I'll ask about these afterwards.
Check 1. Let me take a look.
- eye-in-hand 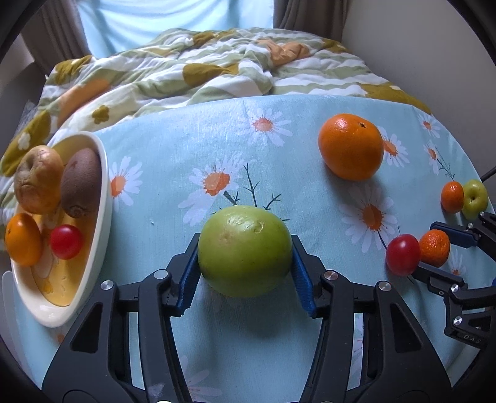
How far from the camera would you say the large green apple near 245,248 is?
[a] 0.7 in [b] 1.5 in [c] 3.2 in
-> c
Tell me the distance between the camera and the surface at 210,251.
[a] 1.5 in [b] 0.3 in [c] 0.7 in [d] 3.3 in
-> d
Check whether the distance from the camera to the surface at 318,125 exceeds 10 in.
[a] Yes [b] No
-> b
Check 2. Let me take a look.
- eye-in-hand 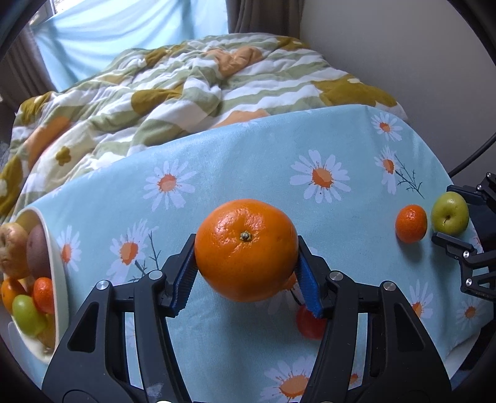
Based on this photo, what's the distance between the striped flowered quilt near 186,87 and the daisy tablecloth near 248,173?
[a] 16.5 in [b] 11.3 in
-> a
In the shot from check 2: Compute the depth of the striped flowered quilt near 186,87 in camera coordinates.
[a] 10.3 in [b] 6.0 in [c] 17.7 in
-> c
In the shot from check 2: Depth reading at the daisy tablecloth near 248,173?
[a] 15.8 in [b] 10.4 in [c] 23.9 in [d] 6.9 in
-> d
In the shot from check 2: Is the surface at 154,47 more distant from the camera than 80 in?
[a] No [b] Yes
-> a
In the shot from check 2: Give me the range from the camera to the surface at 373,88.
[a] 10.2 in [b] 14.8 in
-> b
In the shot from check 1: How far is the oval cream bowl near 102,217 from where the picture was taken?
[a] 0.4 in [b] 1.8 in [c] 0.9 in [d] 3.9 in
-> d
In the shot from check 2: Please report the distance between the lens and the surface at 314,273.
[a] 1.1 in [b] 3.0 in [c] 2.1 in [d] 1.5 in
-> b
